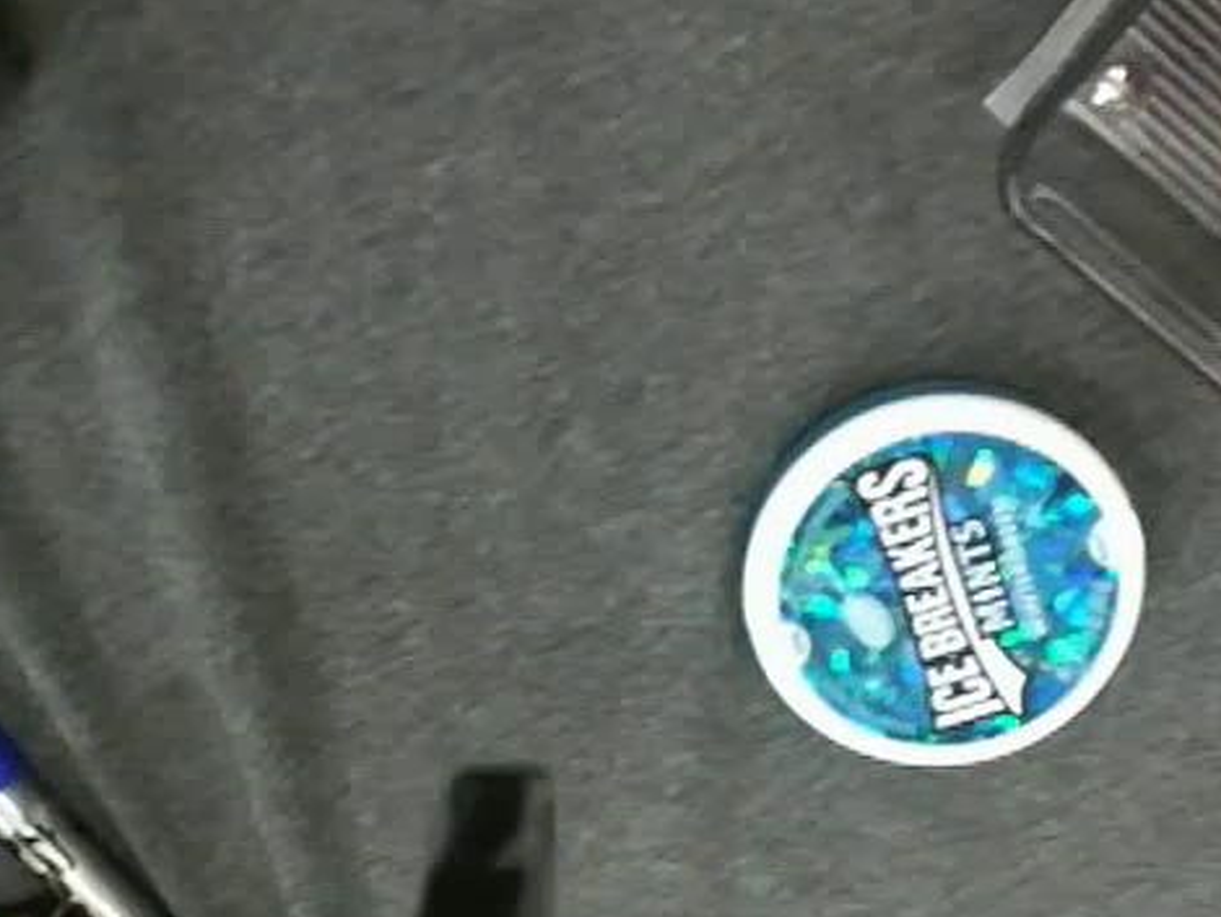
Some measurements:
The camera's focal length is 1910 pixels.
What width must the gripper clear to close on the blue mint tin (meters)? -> 0.078
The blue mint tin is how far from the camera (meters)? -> 0.369
